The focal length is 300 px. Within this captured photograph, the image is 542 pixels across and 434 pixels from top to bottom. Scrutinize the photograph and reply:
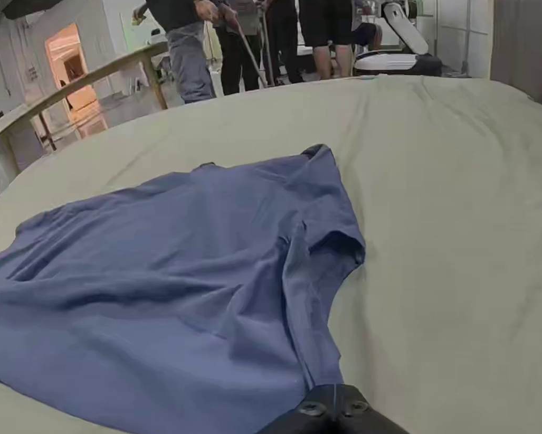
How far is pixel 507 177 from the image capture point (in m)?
0.302

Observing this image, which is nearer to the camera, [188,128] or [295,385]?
[295,385]

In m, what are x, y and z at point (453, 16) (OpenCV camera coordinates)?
(1.786, -2.303, 2.404)

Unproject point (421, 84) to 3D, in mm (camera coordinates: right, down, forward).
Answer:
(405, -398, 737)

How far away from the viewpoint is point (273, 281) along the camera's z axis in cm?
23.6

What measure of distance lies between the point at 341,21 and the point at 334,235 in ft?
7.541

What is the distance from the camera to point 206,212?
34.8cm

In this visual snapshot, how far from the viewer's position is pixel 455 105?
550mm

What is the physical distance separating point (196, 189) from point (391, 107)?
431 millimetres

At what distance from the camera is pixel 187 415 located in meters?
0.165

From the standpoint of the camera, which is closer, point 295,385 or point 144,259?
point 295,385

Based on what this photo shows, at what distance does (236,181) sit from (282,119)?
291 millimetres

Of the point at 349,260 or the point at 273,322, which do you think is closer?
the point at 273,322

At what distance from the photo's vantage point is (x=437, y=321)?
18.0 centimetres

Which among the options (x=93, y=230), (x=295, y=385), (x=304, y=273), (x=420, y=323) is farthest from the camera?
(x=93, y=230)

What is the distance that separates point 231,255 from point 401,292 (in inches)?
6.01

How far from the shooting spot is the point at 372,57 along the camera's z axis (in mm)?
2054

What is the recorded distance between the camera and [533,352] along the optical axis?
13.5 centimetres

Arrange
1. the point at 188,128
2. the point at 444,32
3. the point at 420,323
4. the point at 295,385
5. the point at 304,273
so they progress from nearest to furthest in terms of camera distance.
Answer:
the point at 295,385 → the point at 420,323 → the point at 304,273 → the point at 188,128 → the point at 444,32

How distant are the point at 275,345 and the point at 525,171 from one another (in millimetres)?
393

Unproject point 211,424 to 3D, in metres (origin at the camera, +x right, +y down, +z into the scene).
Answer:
(-0.044, 0.126, 0.157)

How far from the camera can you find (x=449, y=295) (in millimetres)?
194

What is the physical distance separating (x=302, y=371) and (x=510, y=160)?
0.408m
